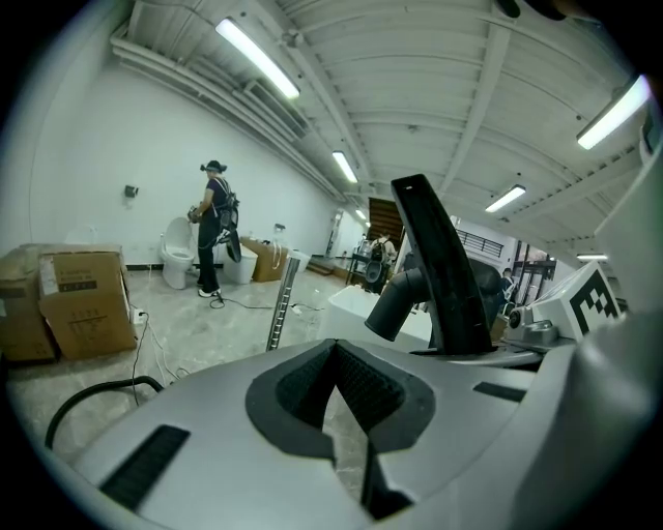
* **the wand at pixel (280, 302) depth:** 0.377 m
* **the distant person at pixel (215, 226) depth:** 1.552 m
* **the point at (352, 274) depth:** 4.305 m
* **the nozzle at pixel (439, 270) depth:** 0.127 m
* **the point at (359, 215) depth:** 4.937 m
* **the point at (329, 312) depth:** 1.167 m
